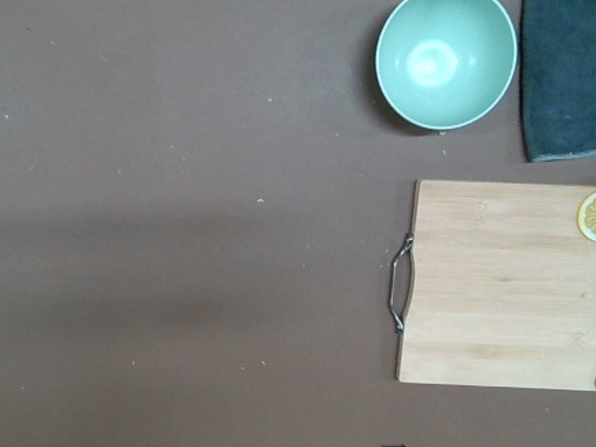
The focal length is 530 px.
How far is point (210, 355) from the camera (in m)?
0.638
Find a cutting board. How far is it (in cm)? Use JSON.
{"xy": [515, 295], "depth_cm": 59.8}
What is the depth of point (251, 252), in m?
0.607
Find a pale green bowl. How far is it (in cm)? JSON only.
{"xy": [445, 61], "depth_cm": 53.9}
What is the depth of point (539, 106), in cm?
55.7
